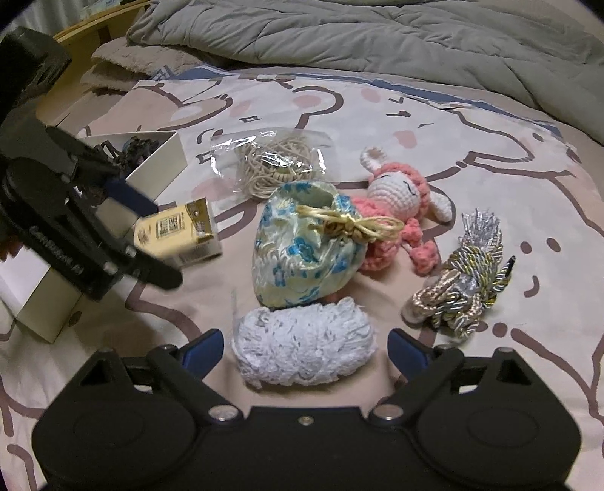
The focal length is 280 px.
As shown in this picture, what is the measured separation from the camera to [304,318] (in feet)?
0.490

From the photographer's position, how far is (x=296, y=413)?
0.056 meters

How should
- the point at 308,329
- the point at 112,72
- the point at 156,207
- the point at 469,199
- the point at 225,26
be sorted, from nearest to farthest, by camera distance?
the point at 308,329, the point at 156,207, the point at 469,199, the point at 225,26, the point at 112,72

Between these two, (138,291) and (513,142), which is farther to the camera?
(513,142)

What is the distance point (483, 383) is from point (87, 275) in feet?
0.506

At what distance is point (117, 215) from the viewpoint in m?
0.231

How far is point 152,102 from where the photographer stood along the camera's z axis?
0.461 meters

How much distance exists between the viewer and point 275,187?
25.2 cm

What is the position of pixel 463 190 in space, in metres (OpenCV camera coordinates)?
(0.163, -0.076, 0.257)

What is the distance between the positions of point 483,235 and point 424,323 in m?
0.078

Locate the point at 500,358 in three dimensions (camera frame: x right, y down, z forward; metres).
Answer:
(0.062, 0.031, 0.072)

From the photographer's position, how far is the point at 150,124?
1.368 ft

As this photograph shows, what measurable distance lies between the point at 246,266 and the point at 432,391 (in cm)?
17.5

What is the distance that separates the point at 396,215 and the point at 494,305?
105 millimetres

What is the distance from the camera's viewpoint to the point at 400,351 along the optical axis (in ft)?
0.378

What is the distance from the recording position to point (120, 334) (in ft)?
0.597

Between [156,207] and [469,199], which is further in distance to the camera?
[469,199]

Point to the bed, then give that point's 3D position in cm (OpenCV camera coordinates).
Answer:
[491,125], at (28.6, -21.4, 33.2)
